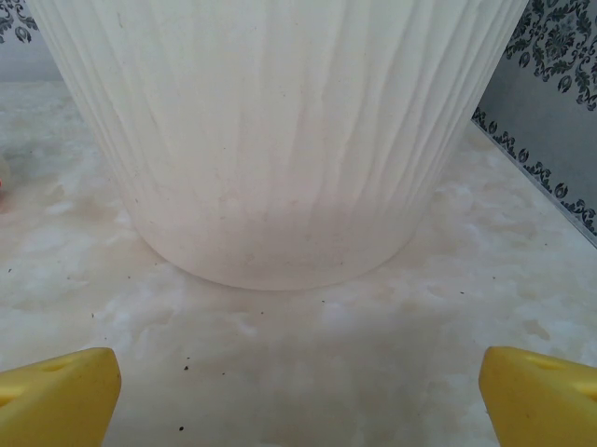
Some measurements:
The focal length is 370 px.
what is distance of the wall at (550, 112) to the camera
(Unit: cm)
35.3cm

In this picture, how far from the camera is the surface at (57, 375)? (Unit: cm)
7.4cm

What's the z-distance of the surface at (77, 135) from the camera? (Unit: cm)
31.7cm

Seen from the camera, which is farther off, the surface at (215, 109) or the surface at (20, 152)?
The surface at (20, 152)

